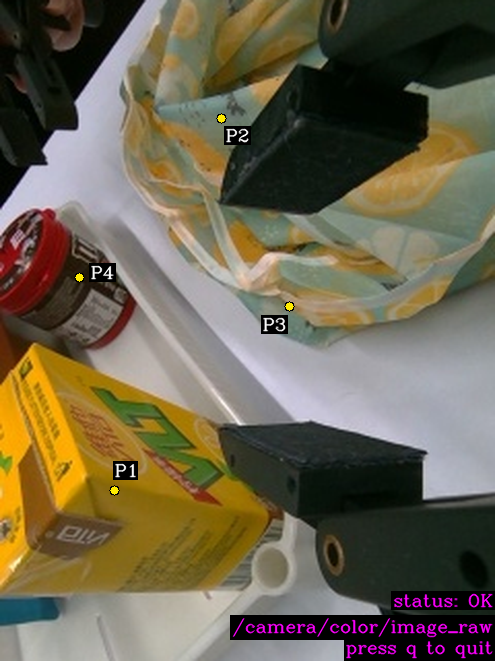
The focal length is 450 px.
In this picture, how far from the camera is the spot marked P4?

27.5 cm.

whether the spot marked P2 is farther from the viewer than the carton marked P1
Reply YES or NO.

YES.

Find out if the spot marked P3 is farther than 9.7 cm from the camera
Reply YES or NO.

YES.

